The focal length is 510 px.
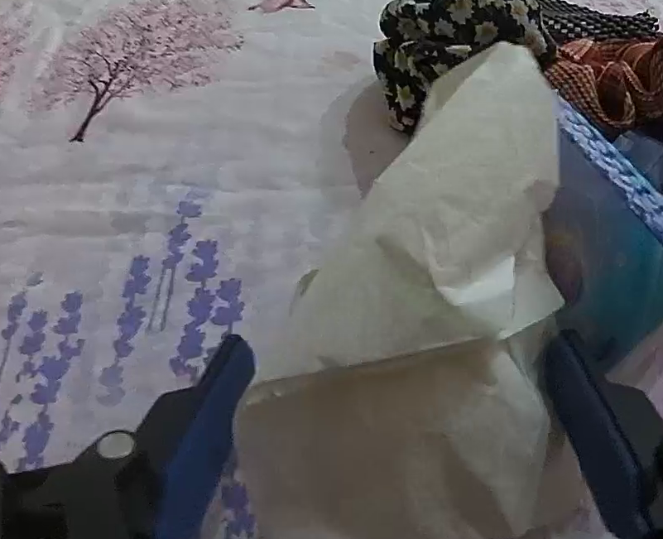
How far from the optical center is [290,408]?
0.10 meters

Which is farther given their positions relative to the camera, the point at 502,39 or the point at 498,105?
the point at 502,39

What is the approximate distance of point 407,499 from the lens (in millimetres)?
94

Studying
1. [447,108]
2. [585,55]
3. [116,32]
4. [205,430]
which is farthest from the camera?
[116,32]

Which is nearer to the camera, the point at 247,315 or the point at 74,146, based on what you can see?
the point at 247,315

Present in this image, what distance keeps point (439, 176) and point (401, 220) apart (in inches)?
0.51

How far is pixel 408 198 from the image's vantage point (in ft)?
0.32

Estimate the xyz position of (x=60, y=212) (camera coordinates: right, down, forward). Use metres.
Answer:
(-0.105, -0.019, 0.175)

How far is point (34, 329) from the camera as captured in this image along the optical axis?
146 millimetres

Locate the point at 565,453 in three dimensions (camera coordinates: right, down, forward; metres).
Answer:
(0.049, 0.041, 0.097)

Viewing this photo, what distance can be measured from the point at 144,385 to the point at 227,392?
49 mm

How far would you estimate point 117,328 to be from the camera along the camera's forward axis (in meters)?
0.15

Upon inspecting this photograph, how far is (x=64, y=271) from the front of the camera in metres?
0.16

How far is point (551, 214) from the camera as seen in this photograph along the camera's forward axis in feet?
0.39

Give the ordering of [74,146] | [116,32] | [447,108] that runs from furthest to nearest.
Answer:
1. [116,32]
2. [74,146]
3. [447,108]

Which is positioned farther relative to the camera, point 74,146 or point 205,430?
point 74,146

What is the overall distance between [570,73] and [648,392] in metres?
0.11

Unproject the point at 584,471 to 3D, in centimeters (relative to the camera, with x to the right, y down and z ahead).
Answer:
(4.5, 3.9, 8.1)

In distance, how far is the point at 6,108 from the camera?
0.726ft

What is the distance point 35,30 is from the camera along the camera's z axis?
278 mm

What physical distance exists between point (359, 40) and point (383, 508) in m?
0.22

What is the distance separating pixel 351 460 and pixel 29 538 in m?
0.06

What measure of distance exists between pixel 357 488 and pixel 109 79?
0.22m
